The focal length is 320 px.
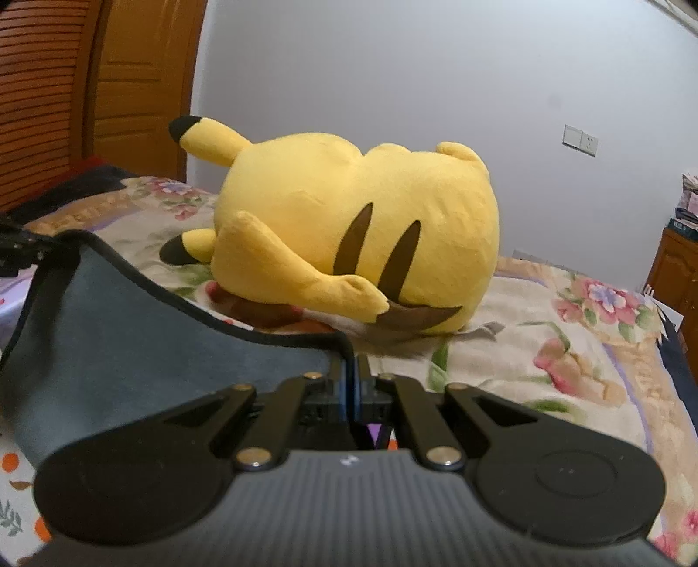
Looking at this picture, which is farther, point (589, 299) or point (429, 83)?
point (429, 83)

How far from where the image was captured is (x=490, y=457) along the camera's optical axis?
52 millimetres

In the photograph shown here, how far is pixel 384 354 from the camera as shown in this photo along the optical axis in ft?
1.266

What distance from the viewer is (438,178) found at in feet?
1.113

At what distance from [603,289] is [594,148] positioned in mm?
900

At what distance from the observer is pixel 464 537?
0.034 meters

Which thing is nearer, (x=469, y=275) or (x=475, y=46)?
(x=469, y=275)

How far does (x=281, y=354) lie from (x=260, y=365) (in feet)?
0.045

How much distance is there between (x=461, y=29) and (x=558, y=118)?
1.876 ft

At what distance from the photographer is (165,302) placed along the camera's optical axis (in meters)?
0.180

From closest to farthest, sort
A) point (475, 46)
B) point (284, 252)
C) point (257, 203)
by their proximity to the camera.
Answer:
1. point (284, 252)
2. point (257, 203)
3. point (475, 46)

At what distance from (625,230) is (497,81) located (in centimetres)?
90.5

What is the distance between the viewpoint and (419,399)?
8.2 centimetres

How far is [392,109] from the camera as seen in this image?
126.6 cm

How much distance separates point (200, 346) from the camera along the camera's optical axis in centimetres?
17.5

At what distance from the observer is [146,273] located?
1.430 feet

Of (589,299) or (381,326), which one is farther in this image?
(589,299)

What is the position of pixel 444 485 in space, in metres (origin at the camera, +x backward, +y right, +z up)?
(-0.047, 0.016, -0.035)

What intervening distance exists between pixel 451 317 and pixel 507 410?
0.298 meters

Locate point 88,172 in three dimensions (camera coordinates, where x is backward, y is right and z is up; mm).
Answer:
(-602, -688, 300)

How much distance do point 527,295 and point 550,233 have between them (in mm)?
943

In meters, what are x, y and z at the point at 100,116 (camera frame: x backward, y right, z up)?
(-0.973, -1.128, 0.763)

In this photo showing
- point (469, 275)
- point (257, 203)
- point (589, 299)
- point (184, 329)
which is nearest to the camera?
point (184, 329)
